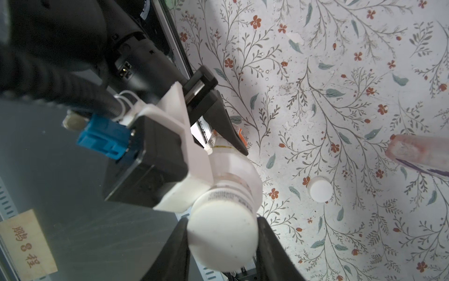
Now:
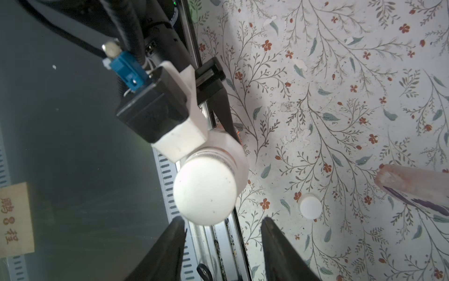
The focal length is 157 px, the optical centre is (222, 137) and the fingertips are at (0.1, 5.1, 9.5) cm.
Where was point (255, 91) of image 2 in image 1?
[250, 77]
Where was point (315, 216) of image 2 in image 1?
[326, 198]
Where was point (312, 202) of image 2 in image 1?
[322, 185]
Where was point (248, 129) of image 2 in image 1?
[247, 121]
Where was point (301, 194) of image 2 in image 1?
[310, 178]
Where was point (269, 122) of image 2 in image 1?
[268, 109]
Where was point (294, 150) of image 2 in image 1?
[298, 134]
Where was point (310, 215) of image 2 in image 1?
[320, 198]
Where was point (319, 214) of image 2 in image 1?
[330, 196]
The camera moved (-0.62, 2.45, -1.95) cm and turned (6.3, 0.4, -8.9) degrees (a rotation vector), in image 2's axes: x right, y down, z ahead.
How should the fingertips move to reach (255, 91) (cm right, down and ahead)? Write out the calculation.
In image 1: (250, 77)
Lens distortion: small
With the camera's turn undone = (250, 77) rotated by (-6.3, -0.4, 8.9) degrees = (255, 101)
Shift in y = 101 - 91 = 10 px
Pixels from centre = 101 - 137 = -36 px
Depth = (focal length × move down - pixels from centre × move ahead) / shift = (157 × 2.45 - (-36) × (-1.95)) / 10 = (384.65 - 70.2) / 10 = 314.45 / 10 = 31.4 cm
Right of the camera ≈ 6.7 cm
Down from the camera ≈ -8.7 cm
Offset = (right, down, depth) - fingertips = (6.7, -8.7, 31.4) - (0.1, 5.1, 9.5) = (6.6, -13.8, 21.9) cm
Would the fingertips close on that exact spot? no
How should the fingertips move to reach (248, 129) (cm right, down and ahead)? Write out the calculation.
In image 1: (247, 121)
Lens distortion: small
With the camera's turn undone = (247, 121) rotated by (-6.3, -0.4, 8.9) degrees = (247, 142)
Shift in y = 142 - 129 = 13 px
Pixels from centre = 142 - 137 = 5 px
Depth = (focal length × move down - pixels from centre × move ahead) / shift = (157 × 2.45 - 5 × (-1.95)) / 13 = (384.65 - (-9.75)) / 13 = 394.4 / 13 = 30.3 cm
Right of the camera ≈ 5.0 cm
Down from the camera ≈ -1.4 cm
Offset = (right, down, depth) - fingertips = (5.0, -1.4, 30.3) - (0.1, 5.1, 9.5) = (4.9, -6.5, 20.8) cm
Would the fingertips close on that exact spot? no
